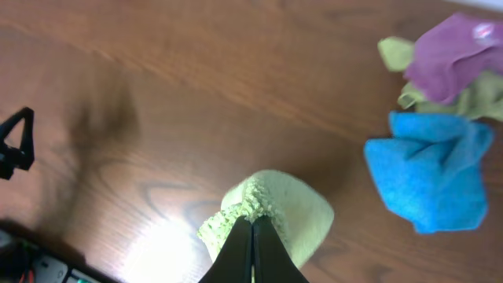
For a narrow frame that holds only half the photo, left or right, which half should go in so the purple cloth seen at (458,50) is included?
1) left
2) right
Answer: 2) right
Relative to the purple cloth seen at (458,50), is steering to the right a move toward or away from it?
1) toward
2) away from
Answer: 1) toward
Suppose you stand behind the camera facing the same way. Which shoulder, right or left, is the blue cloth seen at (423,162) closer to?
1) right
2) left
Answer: 1) right
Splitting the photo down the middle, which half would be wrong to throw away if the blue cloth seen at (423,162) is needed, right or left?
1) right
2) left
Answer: 1) right
